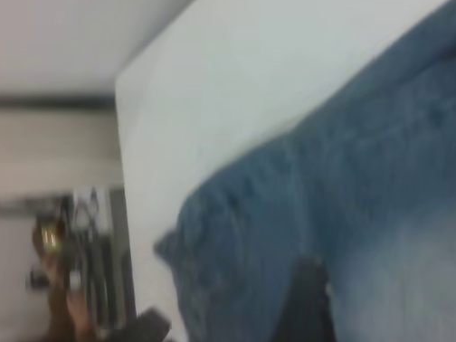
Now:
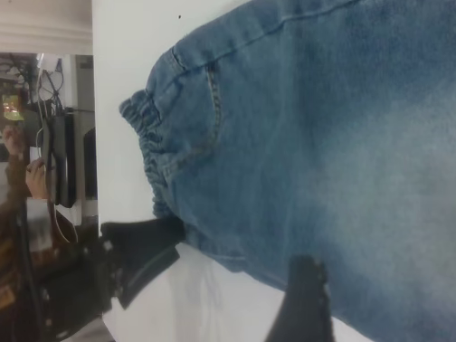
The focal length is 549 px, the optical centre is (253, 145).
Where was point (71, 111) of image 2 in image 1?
[108, 236]
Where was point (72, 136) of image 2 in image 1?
[110, 261]
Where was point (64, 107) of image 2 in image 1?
[100, 232]
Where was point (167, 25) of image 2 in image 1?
[190, 161]
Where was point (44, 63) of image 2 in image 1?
[80, 195]
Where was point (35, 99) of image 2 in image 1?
[73, 228]
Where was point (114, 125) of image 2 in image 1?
[149, 255]
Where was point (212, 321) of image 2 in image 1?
out of view
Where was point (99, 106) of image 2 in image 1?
[134, 236]
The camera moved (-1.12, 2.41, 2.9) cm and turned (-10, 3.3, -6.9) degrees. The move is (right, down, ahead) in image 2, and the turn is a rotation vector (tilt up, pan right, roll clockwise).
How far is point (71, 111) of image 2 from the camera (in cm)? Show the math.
In image 1: (108, 236)
Lens distortion: small
Without the rotation = (108, 236) rotated by (10, -3.3, 6.9) degrees = (71, 120)
Parallax in y = 120 - 111 = 9 px, too small to triangulate
Estimated depth ≈ 157.2 cm
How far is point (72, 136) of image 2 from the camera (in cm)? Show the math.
In image 1: (110, 261)
Lens distortion: small
Without the rotation = (110, 261) rotated by (10, -3.3, 6.9) degrees = (71, 145)
Parallax in y = 145 - 136 = 9 px, too small to triangulate
Estimated depth ≈ 158.3 cm
